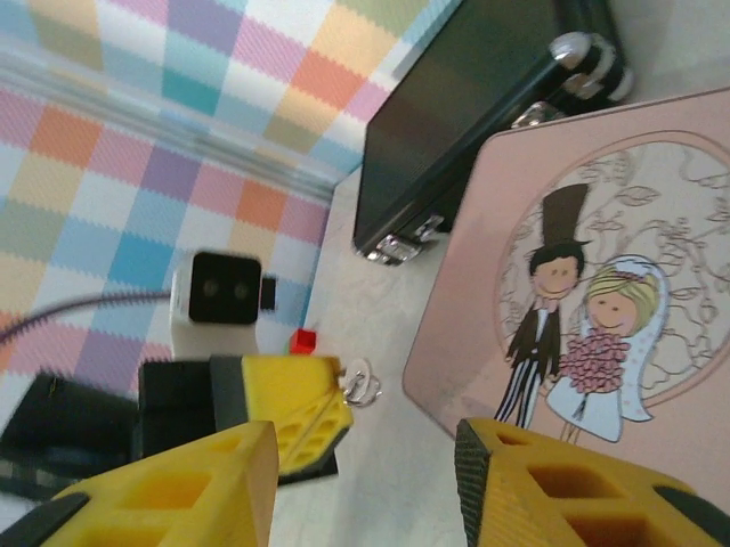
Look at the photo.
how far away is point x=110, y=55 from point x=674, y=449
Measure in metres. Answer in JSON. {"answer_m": 0.811}
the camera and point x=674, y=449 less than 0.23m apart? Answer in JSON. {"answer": true}
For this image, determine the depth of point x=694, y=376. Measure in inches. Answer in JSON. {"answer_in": 5.6}
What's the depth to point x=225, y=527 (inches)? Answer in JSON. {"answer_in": 2.4}
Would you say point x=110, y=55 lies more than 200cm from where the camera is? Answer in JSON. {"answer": false}
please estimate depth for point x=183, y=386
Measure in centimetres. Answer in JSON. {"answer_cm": 21.7}
